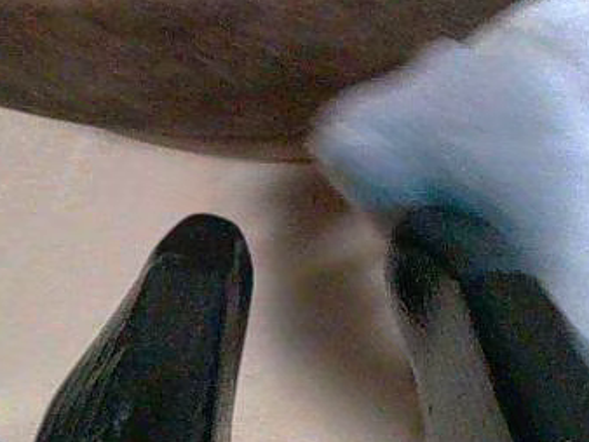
> Tell me by how much the point at <230, 86> is farther from the camera than the point at <189, 4>. Answer in cm. Just the number.
3
> From the camera, how far is the point at <471, 77> (cm)? Just the number.
10
> Check whether the distance from the camera to the point at <239, 53> exceeds 40 cm. Answer yes or no.
no
> Depth reading at the point at <537, 230> (cm)? Just the number.
10
> Depth comparison between the point at <563, 411> and the point at <7, 49>: which is farther?
point at <7, 49>
> What's the spatial distance between the point at <189, 4> and the point at <563, 411> (cm)? Just the number.
11
